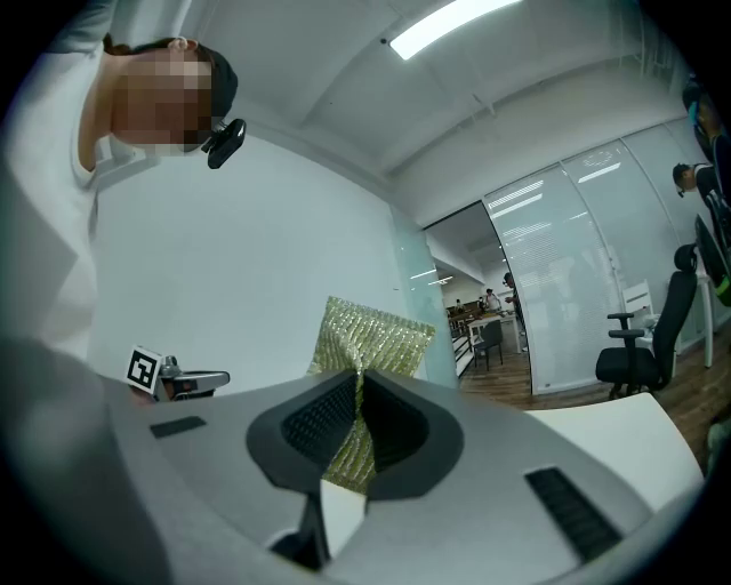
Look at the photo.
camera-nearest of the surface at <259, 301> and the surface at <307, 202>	the surface at <259, 301>
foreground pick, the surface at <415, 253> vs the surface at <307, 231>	the surface at <307, 231>
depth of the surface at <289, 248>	96.5cm
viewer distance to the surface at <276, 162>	105.0cm
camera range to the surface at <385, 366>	11.1cm
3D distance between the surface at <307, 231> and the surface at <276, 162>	62.8cm
